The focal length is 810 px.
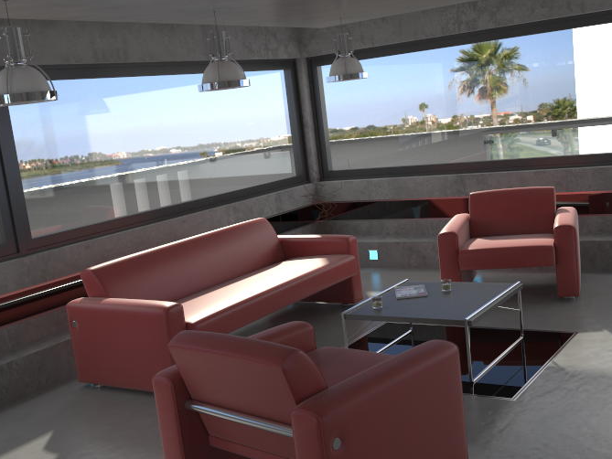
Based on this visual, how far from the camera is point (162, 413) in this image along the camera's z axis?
13.2 ft

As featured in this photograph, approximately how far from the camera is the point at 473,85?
879cm

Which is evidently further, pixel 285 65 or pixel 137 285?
pixel 285 65

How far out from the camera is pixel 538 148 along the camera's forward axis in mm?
8523

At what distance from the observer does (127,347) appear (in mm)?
5710

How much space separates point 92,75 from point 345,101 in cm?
344

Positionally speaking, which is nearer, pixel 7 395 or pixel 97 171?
pixel 7 395

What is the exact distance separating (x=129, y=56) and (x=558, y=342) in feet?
14.7

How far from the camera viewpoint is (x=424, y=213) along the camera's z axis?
9.19 metres

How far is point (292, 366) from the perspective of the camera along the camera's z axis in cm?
338

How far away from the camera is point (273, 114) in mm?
9477

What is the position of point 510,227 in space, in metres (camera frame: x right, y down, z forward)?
(1.94, -0.02, 7.64)

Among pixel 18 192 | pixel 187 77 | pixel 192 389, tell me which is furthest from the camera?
pixel 187 77

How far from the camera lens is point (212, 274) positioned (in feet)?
22.8

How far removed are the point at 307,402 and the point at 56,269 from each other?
12.9 ft

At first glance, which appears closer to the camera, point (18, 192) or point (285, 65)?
point (18, 192)

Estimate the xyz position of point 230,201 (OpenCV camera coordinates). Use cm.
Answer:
(-80, -30, 870)

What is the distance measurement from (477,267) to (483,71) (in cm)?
267

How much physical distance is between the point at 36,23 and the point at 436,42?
4268 mm

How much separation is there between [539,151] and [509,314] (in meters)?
2.51

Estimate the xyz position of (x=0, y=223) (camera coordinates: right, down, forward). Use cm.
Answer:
(-240, -5, 642)

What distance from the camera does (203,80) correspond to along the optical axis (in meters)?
6.00

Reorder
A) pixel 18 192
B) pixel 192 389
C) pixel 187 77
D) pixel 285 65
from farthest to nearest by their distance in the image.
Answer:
pixel 285 65 > pixel 187 77 > pixel 18 192 > pixel 192 389
